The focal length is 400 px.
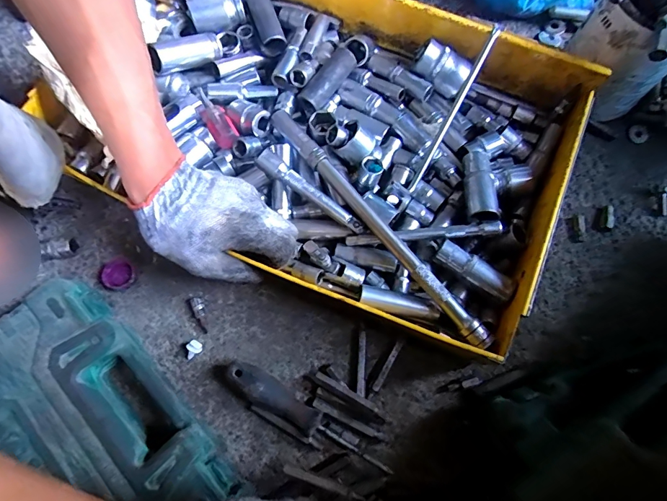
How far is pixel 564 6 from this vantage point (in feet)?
1.630

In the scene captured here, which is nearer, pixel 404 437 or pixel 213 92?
pixel 404 437

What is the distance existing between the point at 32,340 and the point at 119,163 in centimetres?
17.3

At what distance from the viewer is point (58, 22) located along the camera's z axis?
26.4cm

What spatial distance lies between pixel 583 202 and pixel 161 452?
482 millimetres

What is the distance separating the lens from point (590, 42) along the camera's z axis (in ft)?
1.357

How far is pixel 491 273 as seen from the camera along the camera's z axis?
1.221 feet

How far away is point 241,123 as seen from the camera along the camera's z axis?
43.0 cm

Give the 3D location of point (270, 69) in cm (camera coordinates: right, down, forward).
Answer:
(-7.6, -22.2, 48.5)

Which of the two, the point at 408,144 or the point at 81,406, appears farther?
the point at 408,144

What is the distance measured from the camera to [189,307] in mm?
412

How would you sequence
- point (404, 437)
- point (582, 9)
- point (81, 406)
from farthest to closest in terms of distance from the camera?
point (582, 9) → point (404, 437) → point (81, 406)

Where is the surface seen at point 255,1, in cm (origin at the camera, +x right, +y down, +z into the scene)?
(-9.2, -29.5, 46.4)

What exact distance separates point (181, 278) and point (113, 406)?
0.125 m

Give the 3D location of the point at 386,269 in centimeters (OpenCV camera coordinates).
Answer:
(5.4, 1.8, 40.4)

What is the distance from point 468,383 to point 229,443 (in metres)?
0.227

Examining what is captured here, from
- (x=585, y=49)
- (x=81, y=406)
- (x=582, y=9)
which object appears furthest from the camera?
(x=582, y=9)

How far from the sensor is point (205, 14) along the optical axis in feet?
1.462

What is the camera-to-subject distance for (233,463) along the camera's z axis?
373 millimetres

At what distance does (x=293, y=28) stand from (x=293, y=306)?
0.327m

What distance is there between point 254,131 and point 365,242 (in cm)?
16.9

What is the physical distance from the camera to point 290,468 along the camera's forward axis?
13.98 inches

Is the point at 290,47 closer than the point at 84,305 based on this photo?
No
